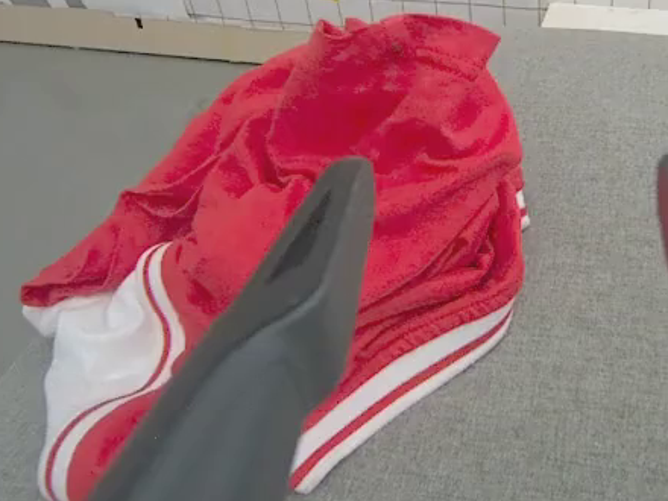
(1) Is it the spot at pixel 138,58 or the spot at pixel 301,88 that's farther from the camera?
Solution: spot at pixel 138,58
(2) Which is closer to the camera if you compare the spot at pixel 624,58 and the spot at pixel 15,90?
Solution: spot at pixel 624,58
(3) Determine the distance from the spot at pixel 436,164 to the spot at pixel 15,90. I need it in cm.
Solution: 123.1
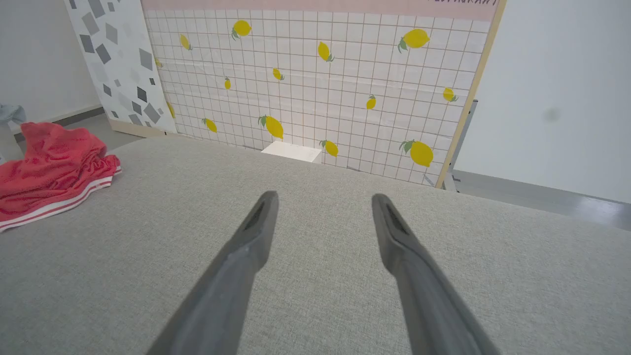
(4) Is it the spot at pixel 552,340 or the spot at pixel 78,251 that's farther from the camera?
Solution: spot at pixel 78,251
(5) Which is closer to the camera if you compare the spot at pixel 530,163 and the spot at pixel 216,308?
Solution: spot at pixel 216,308
(6) Determine the distance from the spot at pixel 398,20 to the spot at pixel 78,251. I need it in cm.
Solution: 86.7
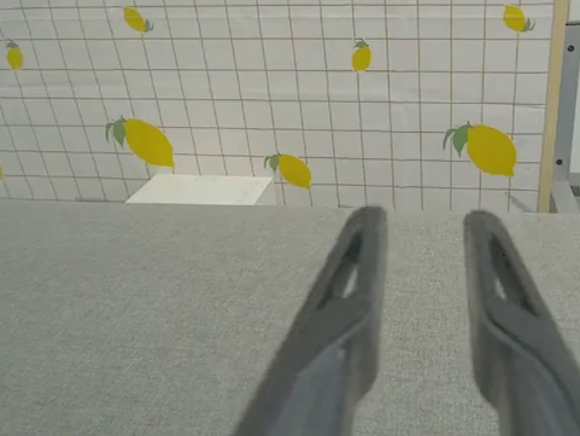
(7) Is it the spot at pixel 463,197 or the spot at pixel 177,255 that's farther from the camera?
Solution: spot at pixel 463,197
(8) Which is closer to the camera if you compare the spot at pixel 241,298 and the spot at pixel 204,114?
Solution: spot at pixel 241,298
(9) Determine the distance from the spot at pixel 179,157 to the spot at pixel 463,197. I need it in cm.
Solution: 50.6
